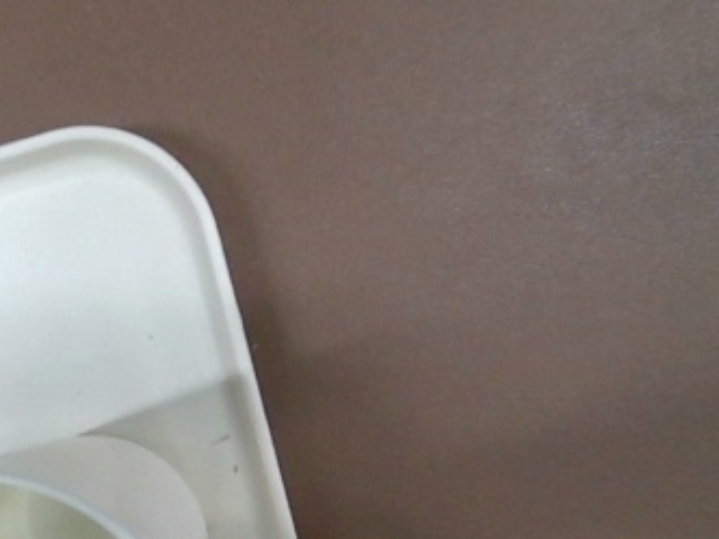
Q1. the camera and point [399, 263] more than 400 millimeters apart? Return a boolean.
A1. false

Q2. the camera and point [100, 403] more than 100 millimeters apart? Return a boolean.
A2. true

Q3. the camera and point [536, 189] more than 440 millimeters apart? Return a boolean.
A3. false

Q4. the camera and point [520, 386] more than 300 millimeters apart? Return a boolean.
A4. false

